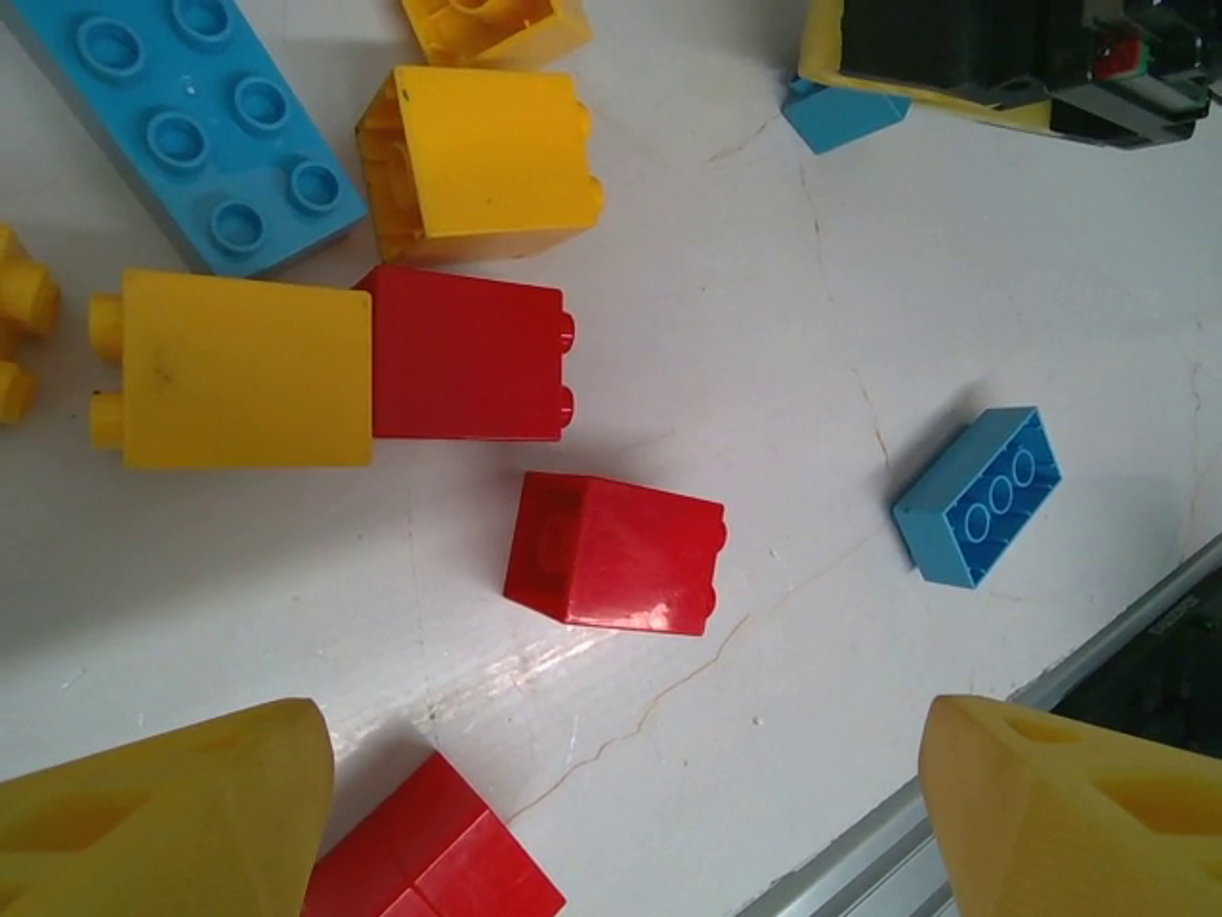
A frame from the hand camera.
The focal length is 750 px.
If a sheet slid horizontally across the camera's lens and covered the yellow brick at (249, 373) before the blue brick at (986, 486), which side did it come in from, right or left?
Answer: Left
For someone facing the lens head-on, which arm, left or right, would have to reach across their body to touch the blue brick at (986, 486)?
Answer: Right
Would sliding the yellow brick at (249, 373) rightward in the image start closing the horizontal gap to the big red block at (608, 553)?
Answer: Yes
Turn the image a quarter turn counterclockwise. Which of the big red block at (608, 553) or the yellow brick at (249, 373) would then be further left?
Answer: The yellow brick
